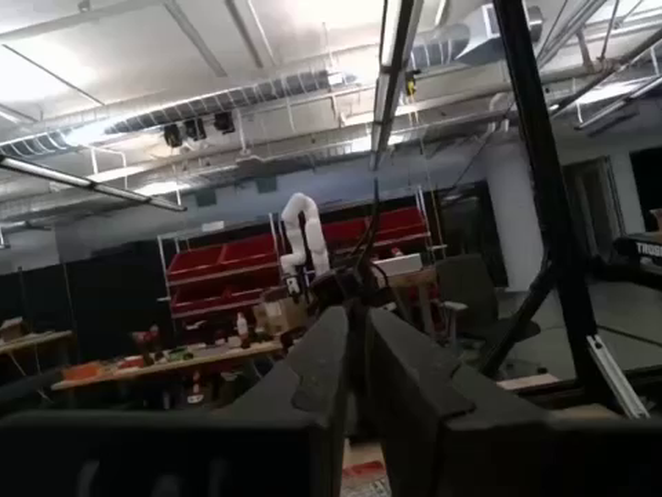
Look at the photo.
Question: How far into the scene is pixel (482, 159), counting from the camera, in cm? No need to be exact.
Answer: 473 cm, roughly.

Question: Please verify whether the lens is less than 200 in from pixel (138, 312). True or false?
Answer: True.

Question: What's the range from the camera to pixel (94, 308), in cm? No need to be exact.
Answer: I'd say 358 cm.

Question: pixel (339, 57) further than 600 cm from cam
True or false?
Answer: False.

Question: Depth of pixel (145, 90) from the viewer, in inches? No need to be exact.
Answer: About 150 in from the camera.

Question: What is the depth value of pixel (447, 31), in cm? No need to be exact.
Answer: The depth is 327 cm.

